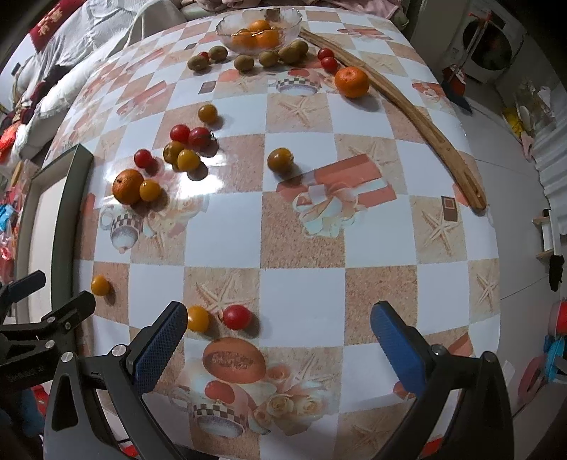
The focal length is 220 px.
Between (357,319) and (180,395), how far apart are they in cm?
17.1

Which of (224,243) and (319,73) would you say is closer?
(224,243)

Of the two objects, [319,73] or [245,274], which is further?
[319,73]

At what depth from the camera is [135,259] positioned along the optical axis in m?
0.18

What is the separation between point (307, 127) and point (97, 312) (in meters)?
0.30

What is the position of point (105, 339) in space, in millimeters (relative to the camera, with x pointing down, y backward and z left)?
(107, -164, 189)

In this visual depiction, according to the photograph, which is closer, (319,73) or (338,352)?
(338,352)

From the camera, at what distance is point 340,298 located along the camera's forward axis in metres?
0.16

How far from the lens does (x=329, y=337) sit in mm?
154

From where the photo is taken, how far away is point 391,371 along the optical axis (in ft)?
0.47

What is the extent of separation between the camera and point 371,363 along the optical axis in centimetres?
14.6

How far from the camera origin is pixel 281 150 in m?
0.17

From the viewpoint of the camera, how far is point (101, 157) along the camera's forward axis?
212mm

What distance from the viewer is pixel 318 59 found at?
0.21 meters

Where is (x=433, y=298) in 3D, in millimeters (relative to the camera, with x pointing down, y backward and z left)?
(50, -151, -136)

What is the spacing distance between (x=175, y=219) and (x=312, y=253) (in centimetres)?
12.4

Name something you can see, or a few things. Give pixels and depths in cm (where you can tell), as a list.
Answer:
- washing machine [492,46]
- curved wooden stick [418,117]: 17.4 cm
- glass bowl [226,25]
- red tomato [236,316]: 14.7 cm
- yellow tomato [198,318]: 15.0 cm

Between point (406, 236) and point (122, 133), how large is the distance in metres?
0.36
